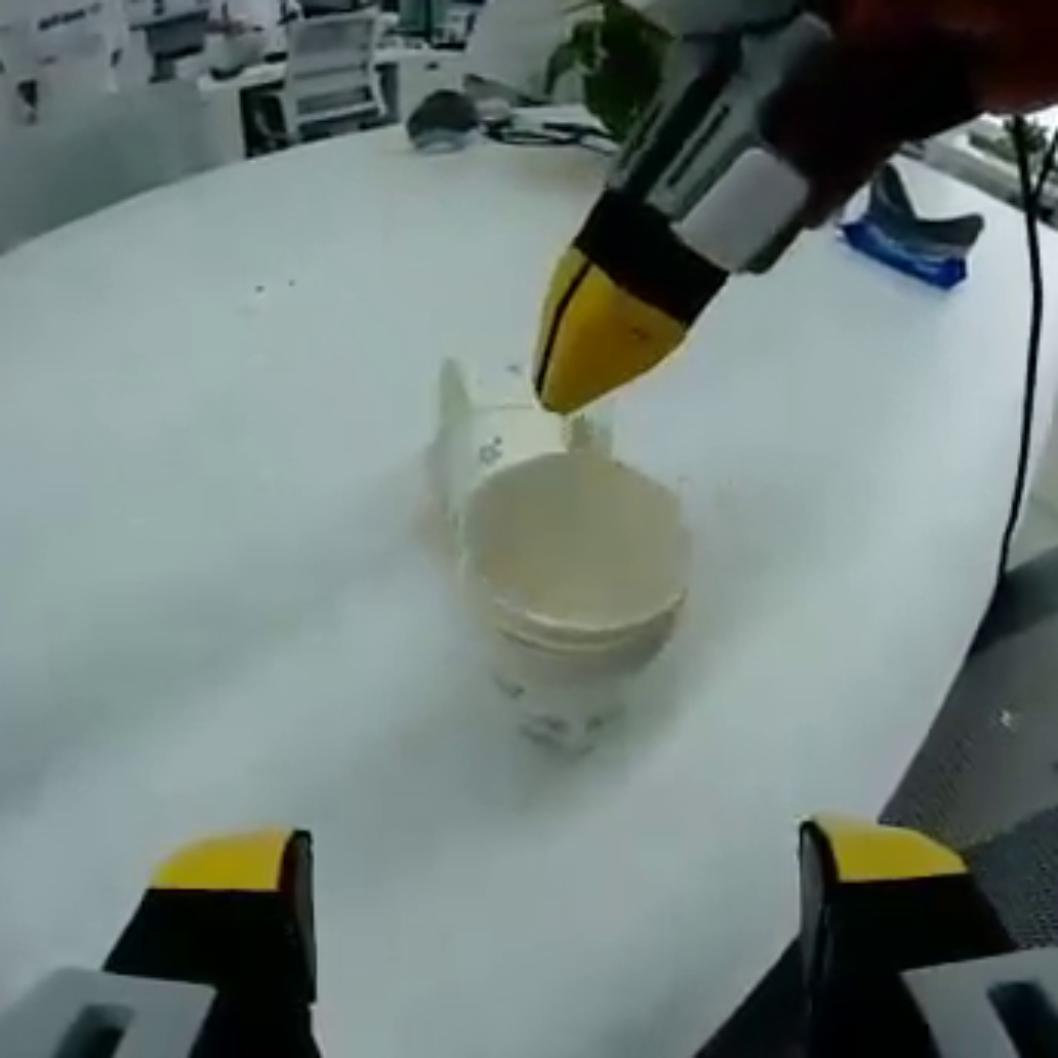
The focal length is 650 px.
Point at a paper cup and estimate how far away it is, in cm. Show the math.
Location: (573, 539)
Edge pixels: (472, 602), (681, 602)
Span in pixels = 681 - 472 = 209 px
True span: about 6.1 cm
Distance = focal length * true span / span in pixels = 650 * 6.1 / 209 = 19.0 cm
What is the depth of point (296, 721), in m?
0.26
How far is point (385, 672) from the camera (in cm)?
27.9
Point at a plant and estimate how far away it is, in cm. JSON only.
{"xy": [613, 47], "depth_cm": 65.4}
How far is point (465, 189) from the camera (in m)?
0.75
